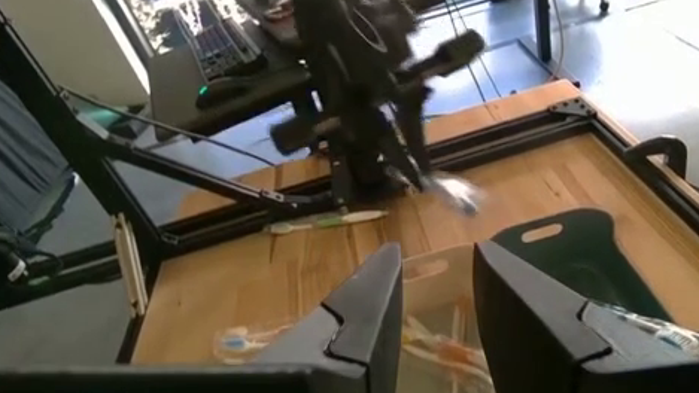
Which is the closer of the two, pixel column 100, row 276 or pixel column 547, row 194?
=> For pixel column 100, row 276 versus pixel column 547, row 194, closer to the camera is pixel column 547, row 194.
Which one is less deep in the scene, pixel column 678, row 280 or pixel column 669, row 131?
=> Of the two, pixel column 678, row 280 and pixel column 669, row 131, the one nearest the camera is pixel column 678, row 280.
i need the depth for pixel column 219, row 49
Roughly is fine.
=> Along the camera's viewing axis, pixel column 219, row 49 is 1273 mm out.
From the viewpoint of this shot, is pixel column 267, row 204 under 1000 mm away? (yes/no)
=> Yes
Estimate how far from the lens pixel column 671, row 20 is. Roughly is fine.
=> From the lens, pixel column 671, row 20 is about 2563 mm away.
